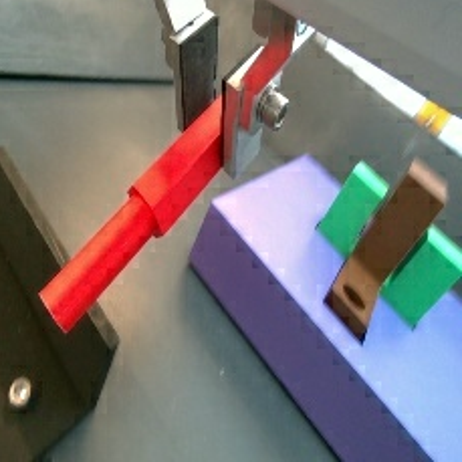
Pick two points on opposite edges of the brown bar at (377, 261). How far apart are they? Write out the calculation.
Physical size ≈ 12.5 cm
Edges: (342, 320), (431, 173)
Apparent size = √((431 - 342)² + (320 - 173)²) = 172 px
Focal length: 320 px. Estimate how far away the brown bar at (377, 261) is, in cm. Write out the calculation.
Distance from the camera = focal length × physical size / apparent size = 320 × 12.5 / 172 = 23.3 cm
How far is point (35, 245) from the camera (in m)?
0.169
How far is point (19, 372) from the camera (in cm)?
15.9
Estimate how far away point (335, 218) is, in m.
0.290
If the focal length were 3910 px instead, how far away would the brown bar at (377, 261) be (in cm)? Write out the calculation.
Distance from the camera = focal length × physical size / apparent size = 3910 × 12.5 / 172 = 284.2 cm
